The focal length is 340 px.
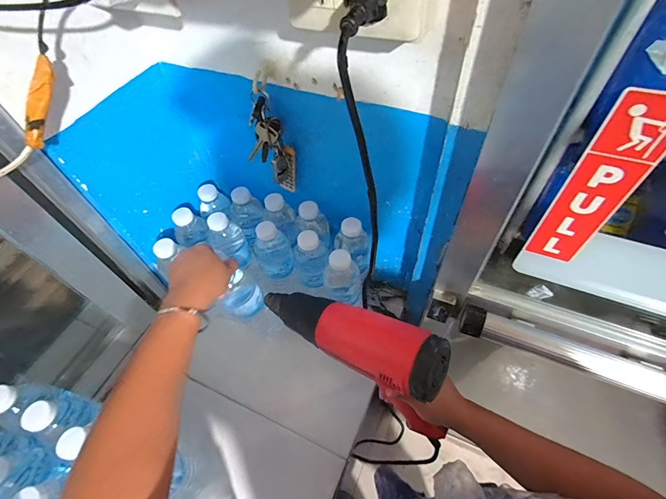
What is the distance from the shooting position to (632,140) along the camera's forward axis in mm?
267

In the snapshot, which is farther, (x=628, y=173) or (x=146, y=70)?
(x=146, y=70)

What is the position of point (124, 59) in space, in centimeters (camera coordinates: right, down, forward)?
(-26.5, -24.1, 43.4)

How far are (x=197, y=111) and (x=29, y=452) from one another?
51.2 centimetres

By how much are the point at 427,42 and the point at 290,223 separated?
34.2 centimetres

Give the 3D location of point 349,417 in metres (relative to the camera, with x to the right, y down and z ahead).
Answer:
(0.027, 0.280, 0.570)

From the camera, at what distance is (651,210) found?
1.298 meters

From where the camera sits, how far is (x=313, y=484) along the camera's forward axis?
0.521 metres

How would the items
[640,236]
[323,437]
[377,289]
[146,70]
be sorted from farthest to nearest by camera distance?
[640,236] > [377,289] > [323,437] > [146,70]

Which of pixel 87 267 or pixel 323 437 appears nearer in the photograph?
pixel 87 267

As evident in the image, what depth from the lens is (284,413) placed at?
572mm

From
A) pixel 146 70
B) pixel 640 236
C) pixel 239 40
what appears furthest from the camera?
pixel 640 236

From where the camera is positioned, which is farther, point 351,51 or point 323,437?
point 323,437

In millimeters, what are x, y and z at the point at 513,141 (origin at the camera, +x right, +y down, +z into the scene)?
(562, -336, 1069)

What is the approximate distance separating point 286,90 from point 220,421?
0.518 m

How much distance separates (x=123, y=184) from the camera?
501mm

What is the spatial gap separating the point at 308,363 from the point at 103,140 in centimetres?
46.7

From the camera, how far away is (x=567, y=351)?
16.87 inches

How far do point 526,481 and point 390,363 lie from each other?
22.4 centimetres

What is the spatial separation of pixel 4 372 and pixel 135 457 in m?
0.382

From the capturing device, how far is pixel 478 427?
416mm

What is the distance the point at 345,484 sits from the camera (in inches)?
47.90

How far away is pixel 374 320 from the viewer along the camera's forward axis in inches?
15.77
